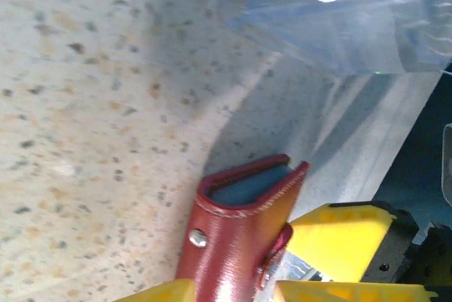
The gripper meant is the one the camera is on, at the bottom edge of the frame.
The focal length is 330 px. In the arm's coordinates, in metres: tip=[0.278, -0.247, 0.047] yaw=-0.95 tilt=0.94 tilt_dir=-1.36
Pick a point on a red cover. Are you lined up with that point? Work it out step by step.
Red cover: pixel (247, 236)
Going straight down, the gripper lands at: (148, 228)
Offset right in the image ≈ 0.025 m
Offset up in the image ≈ -0.012 m
Image right, in the arm's axes = (cos(yaw), sin(yaw)) = (cos(-0.95), sin(-0.95)) = (0.582, -0.813)
Image up, in the arm's axes = (-sin(yaw), cos(yaw)) = (0.813, 0.582)
Move = offset right × image right + offset up × image up = 0.025 × (0.582, -0.813) + (-0.012) × (0.813, 0.582) = (0.005, -0.027) m
Goal = tip + move = (0.278, -0.247) + (0.005, -0.027) = (0.283, -0.274) m
Length of the move = √(0.005² + (-0.027)²) = 0.027 m
Lined up (within 0.02 m)? 0.027 ≥ 0.02, so no
